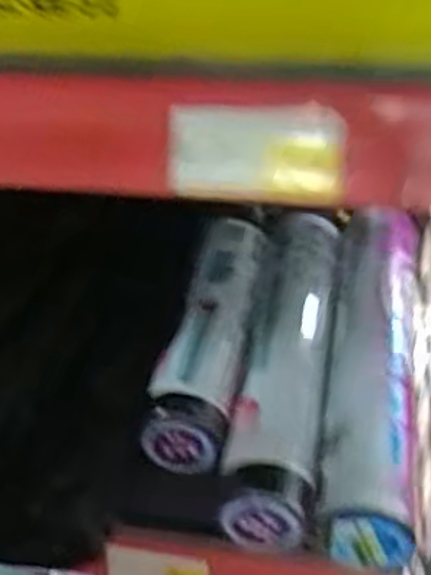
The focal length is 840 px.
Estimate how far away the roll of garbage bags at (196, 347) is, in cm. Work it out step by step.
Edges: (234, 217), (171, 472)
True size: about 17.3 cm
Size in pixels = sqrt((234 - 171)^2 + (472 - 217)^2) = 263 px
Depth = focal length * true size / size in pixels = 840 * 17.3 / 263 = 55.3 cm
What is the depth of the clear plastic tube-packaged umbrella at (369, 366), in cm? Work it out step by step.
Edges: (371, 207), (364, 567)
True size: about 22.1 cm
Size in pixels = sqrt((371 - 364)^2 + (567 - 207)^2) = 360 px
Depth = focal length * true size / size in pixels = 840 * 22.1 / 360 = 51.6 cm
